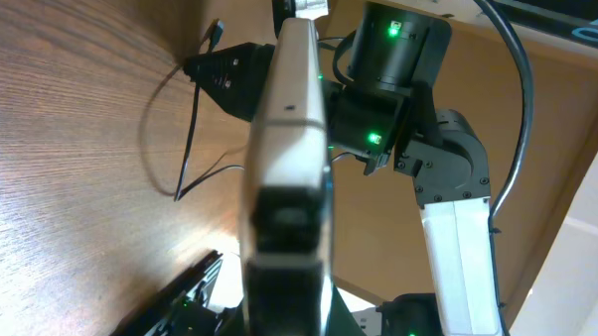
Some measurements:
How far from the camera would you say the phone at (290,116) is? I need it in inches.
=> 2.5 inches.
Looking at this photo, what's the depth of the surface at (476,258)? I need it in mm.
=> 296 millimeters.
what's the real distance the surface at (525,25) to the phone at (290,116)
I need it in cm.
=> 110.5 centimeters.
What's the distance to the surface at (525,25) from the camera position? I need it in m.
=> 0.884 meters.
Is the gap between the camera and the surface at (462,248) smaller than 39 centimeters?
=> Yes.
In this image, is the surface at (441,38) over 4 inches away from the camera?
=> Yes.
